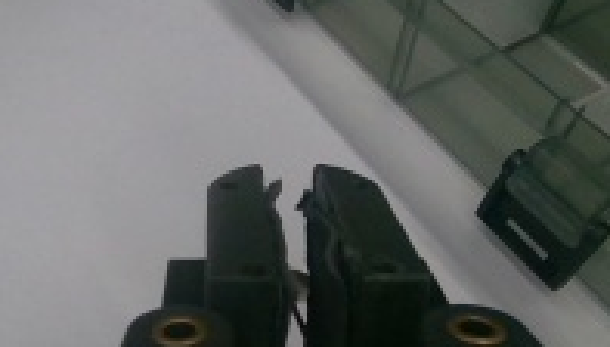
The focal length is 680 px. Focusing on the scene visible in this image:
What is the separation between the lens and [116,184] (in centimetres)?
17.8

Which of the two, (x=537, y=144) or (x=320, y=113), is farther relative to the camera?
(x=320, y=113)

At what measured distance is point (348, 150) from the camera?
0.19 meters

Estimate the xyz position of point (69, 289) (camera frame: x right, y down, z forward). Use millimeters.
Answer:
(-57, 28, 157)

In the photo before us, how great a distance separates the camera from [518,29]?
218mm

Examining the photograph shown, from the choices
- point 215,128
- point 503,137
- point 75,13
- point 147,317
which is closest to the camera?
point 147,317

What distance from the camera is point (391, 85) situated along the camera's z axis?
20.2 cm

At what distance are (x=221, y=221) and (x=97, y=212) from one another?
9.5 centimetres

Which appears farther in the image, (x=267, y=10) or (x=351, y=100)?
(x=267, y=10)

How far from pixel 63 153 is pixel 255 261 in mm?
121

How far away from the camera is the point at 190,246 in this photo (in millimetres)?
169

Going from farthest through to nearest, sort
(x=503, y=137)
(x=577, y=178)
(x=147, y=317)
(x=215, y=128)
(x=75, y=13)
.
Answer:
1. (x=75, y=13)
2. (x=215, y=128)
3. (x=503, y=137)
4. (x=577, y=178)
5. (x=147, y=317)

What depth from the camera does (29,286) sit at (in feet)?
0.51

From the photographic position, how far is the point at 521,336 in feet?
0.23

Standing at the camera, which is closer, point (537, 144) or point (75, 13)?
point (537, 144)

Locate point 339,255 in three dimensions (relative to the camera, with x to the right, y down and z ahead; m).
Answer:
(0.004, 0.010, 0.084)

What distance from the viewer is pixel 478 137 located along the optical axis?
17.8cm

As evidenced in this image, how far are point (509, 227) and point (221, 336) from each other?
116 mm

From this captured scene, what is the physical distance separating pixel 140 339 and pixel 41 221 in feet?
0.37

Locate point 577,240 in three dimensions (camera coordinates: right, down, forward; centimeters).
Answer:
(5.8, 1.4, 15.2)

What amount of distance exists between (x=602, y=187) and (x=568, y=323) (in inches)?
1.55

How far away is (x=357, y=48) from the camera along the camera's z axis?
0.690 feet
